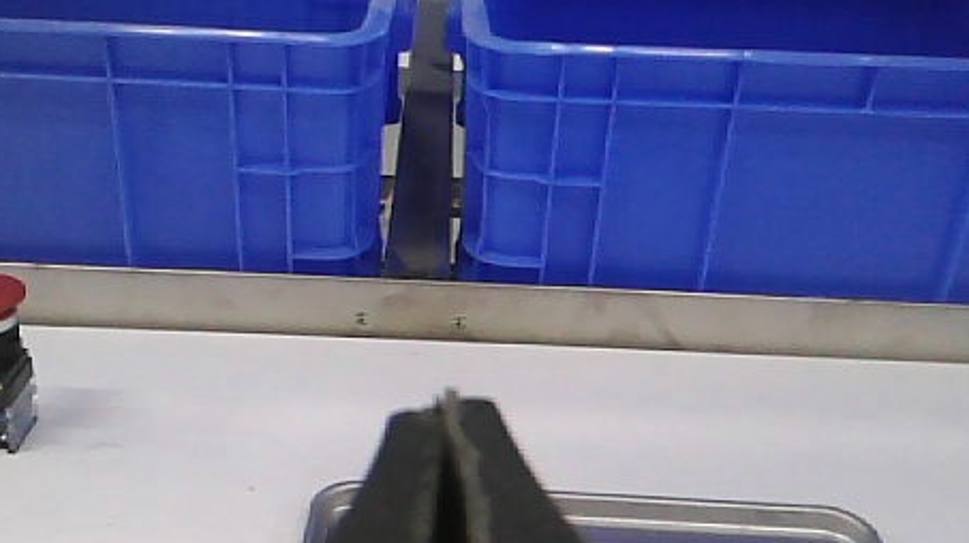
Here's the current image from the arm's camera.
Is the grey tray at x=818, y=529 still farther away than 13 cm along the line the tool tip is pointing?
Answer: Yes.
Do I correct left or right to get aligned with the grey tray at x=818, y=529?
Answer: right
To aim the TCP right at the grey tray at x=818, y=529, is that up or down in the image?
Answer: down
